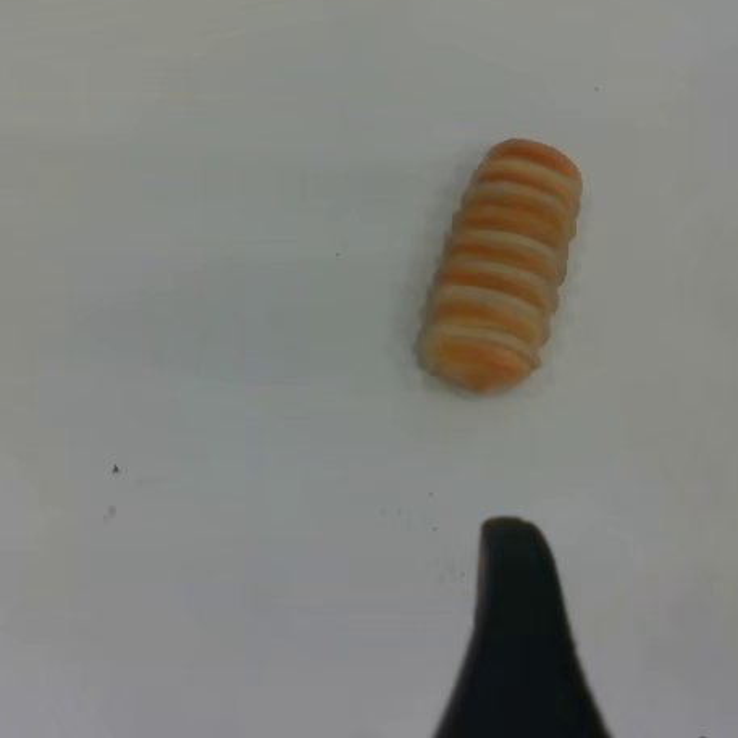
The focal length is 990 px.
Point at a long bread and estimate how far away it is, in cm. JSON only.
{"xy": [501, 265], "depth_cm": 49.9}
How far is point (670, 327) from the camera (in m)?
0.537
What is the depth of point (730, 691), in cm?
46.1
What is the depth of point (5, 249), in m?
0.526
